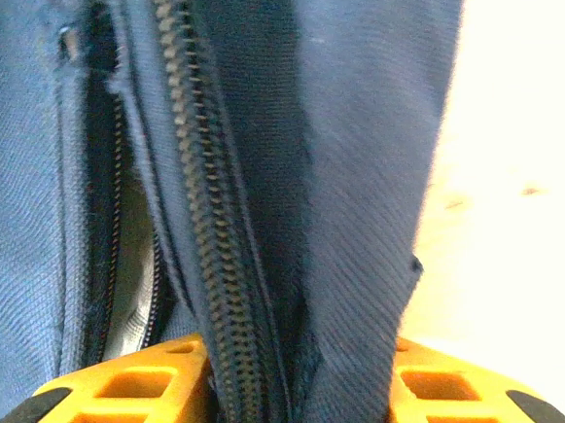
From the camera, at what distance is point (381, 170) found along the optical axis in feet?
0.202

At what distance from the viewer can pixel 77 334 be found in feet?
0.328

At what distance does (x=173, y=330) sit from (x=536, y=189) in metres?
0.095

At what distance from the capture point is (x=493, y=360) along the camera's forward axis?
0.312 ft

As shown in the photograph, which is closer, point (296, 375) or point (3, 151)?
point (296, 375)

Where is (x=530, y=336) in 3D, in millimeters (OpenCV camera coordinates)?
(60, 30, 91)

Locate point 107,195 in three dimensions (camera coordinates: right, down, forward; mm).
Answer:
(-44, -4, 96)

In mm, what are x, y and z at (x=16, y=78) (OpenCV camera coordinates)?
(-67, -34, 96)

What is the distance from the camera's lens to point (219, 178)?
0.201 ft

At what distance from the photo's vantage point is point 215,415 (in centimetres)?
7.9

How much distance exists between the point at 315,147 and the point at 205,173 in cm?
1.9

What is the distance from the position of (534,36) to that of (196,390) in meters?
0.104

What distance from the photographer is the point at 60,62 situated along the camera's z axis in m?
0.086

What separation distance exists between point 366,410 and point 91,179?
7.8 centimetres

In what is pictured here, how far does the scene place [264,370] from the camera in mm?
66

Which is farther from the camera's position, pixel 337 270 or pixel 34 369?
pixel 34 369

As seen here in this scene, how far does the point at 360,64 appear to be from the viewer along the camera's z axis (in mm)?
62

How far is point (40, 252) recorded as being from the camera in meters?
0.101

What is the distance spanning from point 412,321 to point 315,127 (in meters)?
0.065

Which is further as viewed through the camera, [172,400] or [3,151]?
[3,151]

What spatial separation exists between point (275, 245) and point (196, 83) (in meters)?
0.031
